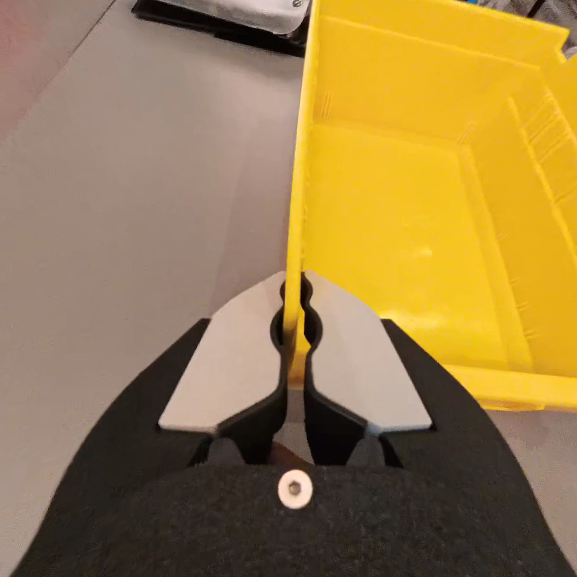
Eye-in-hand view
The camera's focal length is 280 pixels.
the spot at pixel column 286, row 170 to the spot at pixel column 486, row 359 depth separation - 6.2 cm
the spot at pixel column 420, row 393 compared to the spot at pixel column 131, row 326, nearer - The spot at pixel column 420, row 393
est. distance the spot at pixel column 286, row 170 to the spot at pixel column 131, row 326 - 18.4 cm
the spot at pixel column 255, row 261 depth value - 21.6 cm
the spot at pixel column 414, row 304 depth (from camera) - 21.2 cm
